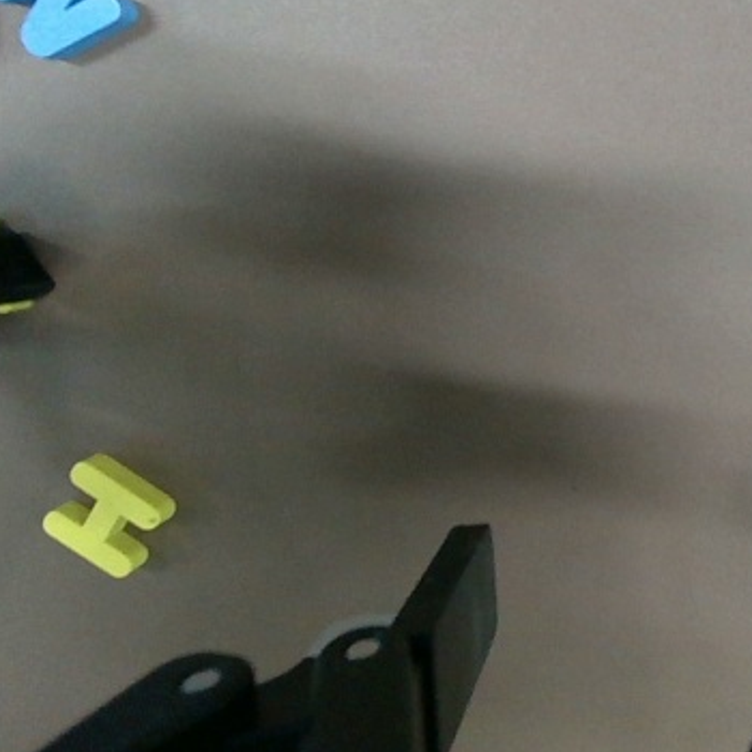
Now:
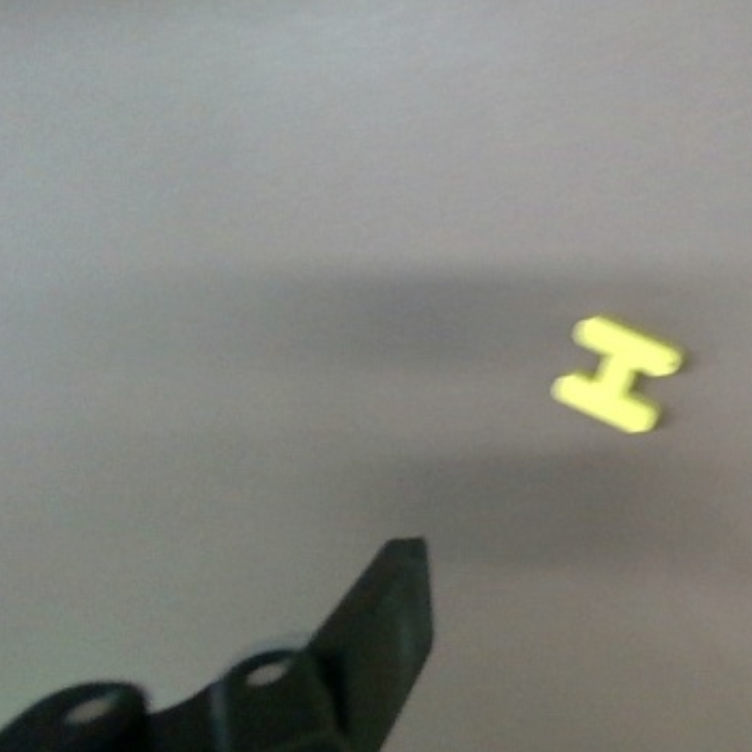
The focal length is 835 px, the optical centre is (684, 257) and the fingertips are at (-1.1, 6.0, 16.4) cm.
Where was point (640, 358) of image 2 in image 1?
[122, 511]
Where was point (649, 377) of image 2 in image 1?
[137, 527]
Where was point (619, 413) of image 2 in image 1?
[104, 557]
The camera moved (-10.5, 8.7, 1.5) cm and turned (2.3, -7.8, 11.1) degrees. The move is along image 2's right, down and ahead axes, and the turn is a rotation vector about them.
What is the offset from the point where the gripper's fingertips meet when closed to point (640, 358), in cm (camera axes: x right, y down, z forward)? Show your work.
In image 1: (122, 511)
Lens distortion: small
Without the rotation = (122, 511) rotated by (-2.3, 7.8, -11.1) degrees = (324, 615)
Parallax in x = 324 − 640 = -316 px
Pixels from centre = 324 − 684 = -360 px
Depth = (focal length × move right − pixels from centre × move ahead) / parallax = (835 × (-10.5) − (-360) × 1.5) / (-316) = (-8767.5 − (-540)) / (-316) = -8227.5 / (-316) = 26.0 cm
Right of the camera = (x − centre x) × depth / focal length = (640 − 684) × 26.0 / 835 = -1.4 cm
Down from the camera = (y − centre y) × depth / focal length = (358 − 257) × 26.0 / 835 = 3.1 cm
Offset = (right, down, depth) − fingertips = (-1.4, 3.1, 26.0) − (-1.1, 6.0, 16.4) = (-0.3, -2.9, 9.6) cm
Between the fingers? no
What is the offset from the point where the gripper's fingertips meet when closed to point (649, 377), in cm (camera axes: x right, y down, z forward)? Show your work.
In image 1: (137, 527)
Lens distortion: small
Without the rotation = (137, 527) rotated by (-2.3, 7.8, -11.1) degrees = (339, 629)
Parallax in x = 339 − 649 = -310 px
Pixels from centre = 339 − 684 = -345 px
Depth = (focal length × move right − pixels from centre × move ahead) / parallax = (835 × (-10.5) − (-345) × 1.5) / (-310) = (-8767.5 − (-517.5)) / (-310) = -8250 / (-310) = 26.6 cm
Right of the camera = (x − centre x) × depth / focal length = (649 − 684) × 26.6 / 835 = -1.1 cm
Down from the camera = (y − centre y) × depth / focal length = (377 − 257) × 26.6 / 835 = 3.8 cm
Offset = (right, down, depth) − fingertips = (-1.1, 3.8, 26.6) − (-1.1, 6.0, 16.4) = (0.0, -2.2, 10.2) cm
Between the fingers? no
